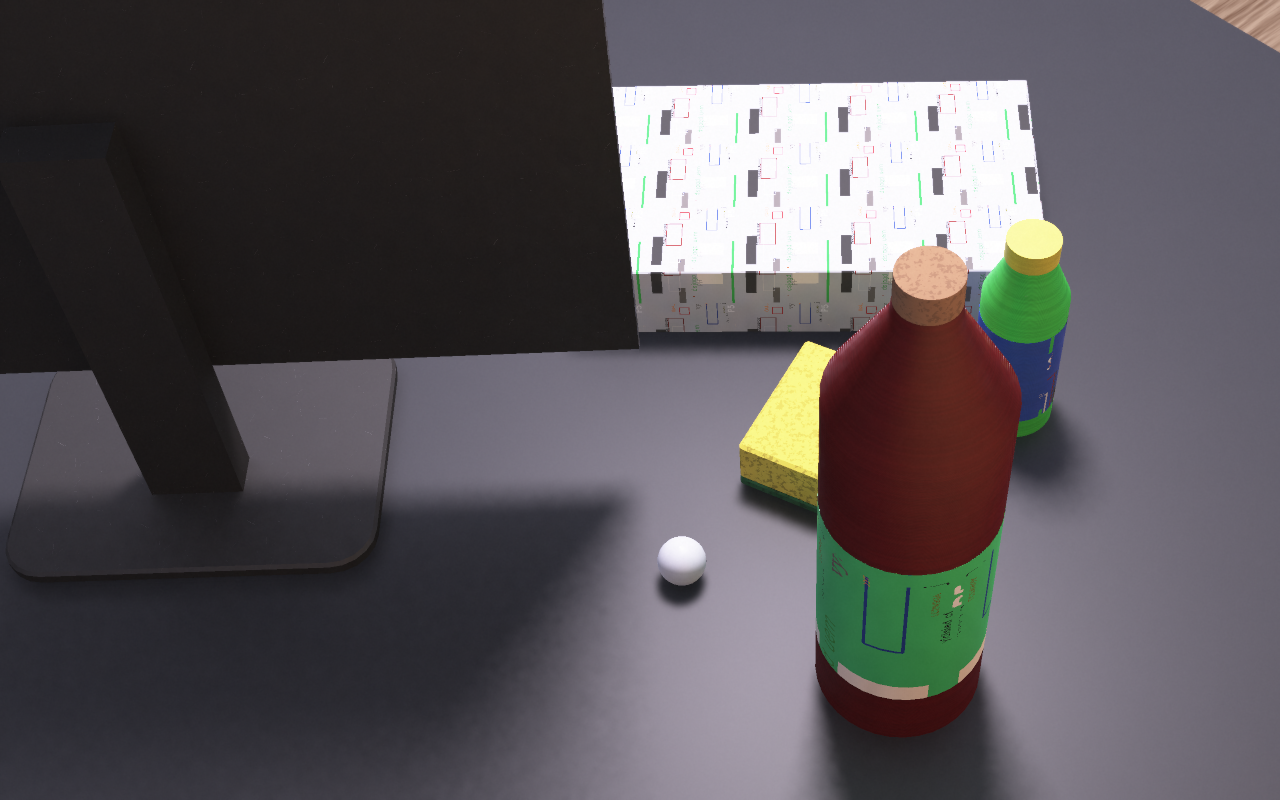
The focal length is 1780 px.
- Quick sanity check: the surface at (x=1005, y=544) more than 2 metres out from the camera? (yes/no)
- no
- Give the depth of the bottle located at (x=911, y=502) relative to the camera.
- 0.769 metres
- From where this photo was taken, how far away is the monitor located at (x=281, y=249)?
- 0.929 metres
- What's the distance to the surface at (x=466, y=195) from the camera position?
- 0.897 metres
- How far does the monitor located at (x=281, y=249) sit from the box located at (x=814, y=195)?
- 0.350 metres
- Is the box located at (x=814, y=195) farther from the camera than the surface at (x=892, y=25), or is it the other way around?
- the surface at (x=892, y=25)
